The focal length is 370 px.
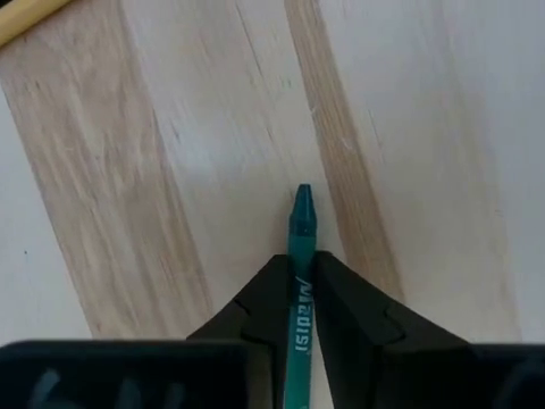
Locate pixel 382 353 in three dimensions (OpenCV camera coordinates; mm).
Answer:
(17, 23, 56)

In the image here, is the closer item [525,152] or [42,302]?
[525,152]

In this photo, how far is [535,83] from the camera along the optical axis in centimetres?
7.7

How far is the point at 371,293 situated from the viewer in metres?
0.077

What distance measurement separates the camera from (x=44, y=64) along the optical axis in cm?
9.4

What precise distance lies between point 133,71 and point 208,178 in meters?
0.032

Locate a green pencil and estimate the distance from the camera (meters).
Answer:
(300, 256), 0.092 meters

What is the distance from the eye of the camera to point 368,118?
0.084 meters

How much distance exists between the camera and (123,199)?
0.099 metres

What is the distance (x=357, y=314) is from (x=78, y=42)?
9.2 cm

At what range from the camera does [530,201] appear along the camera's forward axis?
0.270ft

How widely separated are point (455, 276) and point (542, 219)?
0.023 metres

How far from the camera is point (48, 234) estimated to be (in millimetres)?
105

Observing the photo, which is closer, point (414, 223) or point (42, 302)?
point (414, 223)

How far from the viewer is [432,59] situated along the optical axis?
8.0cm

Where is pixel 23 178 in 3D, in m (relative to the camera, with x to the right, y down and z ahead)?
(-0.070, -0.007, 0.103)

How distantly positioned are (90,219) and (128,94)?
3.6 centimetres
